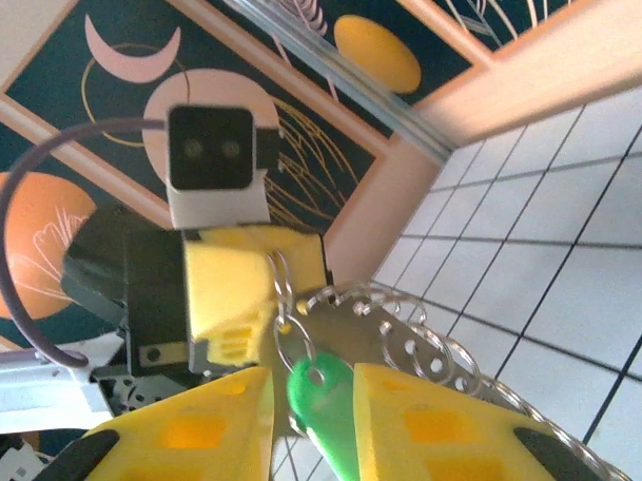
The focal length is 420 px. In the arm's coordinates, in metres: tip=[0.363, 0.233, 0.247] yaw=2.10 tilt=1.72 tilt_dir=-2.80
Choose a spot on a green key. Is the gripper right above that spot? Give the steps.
Green key: pixel (321, 396)
Spot straight below the gripper: below the picture
Error right in the picture ≈ -0.012 m
Error up in the picture ≈ 0.020 m
Picture right, in the arm's axes = (cos(yaw), sin(yaw)) = (cos(2.10), sin(2.10)) = (-0.505, 0.863)
Picture up, in the arm's axes = (-sin(yaw), cos(yaw)) = (-0.863, -0.505)
Move = error right × picture right + error up × picture up = -0.012 × (-0.505, 0.863) + 0.020 × (-0.863, -0.505) = (-0.011, -0.020) m
New position = tip + move = (0.363, 0.233) + (-0.011, -0.020) = (0.352, 0.213) m
Distance to move = √((-0.011)² + (-0.020)²) = 0.023 m
Lined up (within 0.02 m)? 0.023 ≥ 0.02, so no
